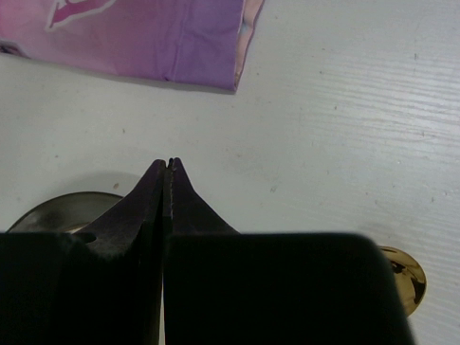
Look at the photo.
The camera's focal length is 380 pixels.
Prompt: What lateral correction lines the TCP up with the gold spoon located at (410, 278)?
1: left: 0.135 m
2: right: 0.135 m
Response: 2: right: 0.135 m

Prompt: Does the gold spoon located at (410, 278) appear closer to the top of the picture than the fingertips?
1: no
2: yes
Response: 1: no

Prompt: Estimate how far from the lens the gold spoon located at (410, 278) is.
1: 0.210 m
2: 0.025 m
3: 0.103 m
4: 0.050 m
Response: 1: 0.210 m

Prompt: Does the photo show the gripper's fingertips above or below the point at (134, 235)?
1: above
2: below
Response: 1: above

